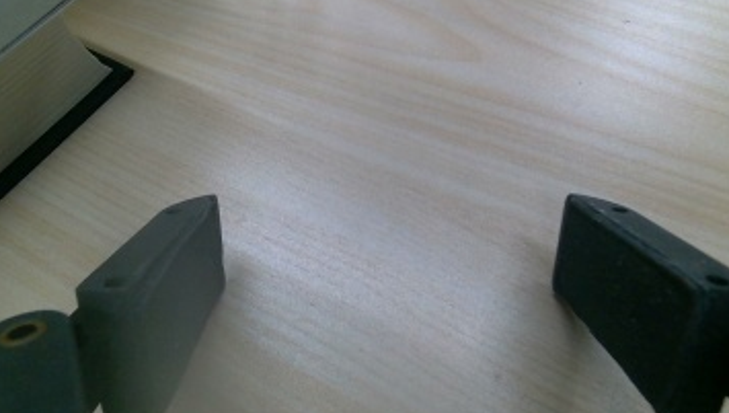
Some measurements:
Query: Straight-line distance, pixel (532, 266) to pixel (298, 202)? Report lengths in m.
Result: About 0.059 m apart.
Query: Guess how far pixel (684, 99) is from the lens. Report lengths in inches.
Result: Looks like 5.2 in.
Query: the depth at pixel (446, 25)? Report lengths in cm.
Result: It's 14.4 cm away.
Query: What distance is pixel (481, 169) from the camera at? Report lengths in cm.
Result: I'd estimate 11.9 cm.
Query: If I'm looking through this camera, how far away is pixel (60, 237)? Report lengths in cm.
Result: Pixel (60, 237) sits about 10.7 cm away.
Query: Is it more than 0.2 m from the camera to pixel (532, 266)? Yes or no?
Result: no
